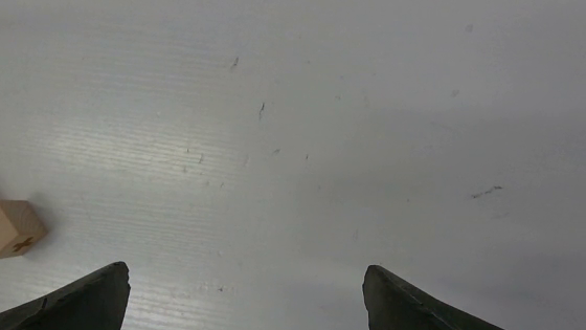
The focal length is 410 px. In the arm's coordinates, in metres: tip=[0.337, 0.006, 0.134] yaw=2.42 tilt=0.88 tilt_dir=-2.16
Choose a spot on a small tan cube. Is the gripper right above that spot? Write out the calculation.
Small tan cube: pixel (7, 226)
Where the gripper would land: (283, 248)
Offset right in the image ~ -0.178 m
Offset up in the image ~ 0.014 m
Image right, in the arm's axes = (cos(yaw), sin(yaw)) = (cos(2.42), sin(2.42)) = (-0.751, 0.661)
Image up, in the arm's axes = (-sin(yaw), cos(yaw)) = (-0.661, -0.751)
Move = offset right * image right + offset up * image up = -0.178 * (-0.751, 0.661) + 0.014 * (-0.661, -0.751) = (0.124, -0.128) m
New position = tip + move = (0.337, 0.006) + (0.124, -0.128) = (0.461, -0.122) m
Length of the move = sqrt(0.124**2 + (-0.128)**2) = 0.178 m
Lined up (within 0.02 m)? 0.178 >= 0.02, so no
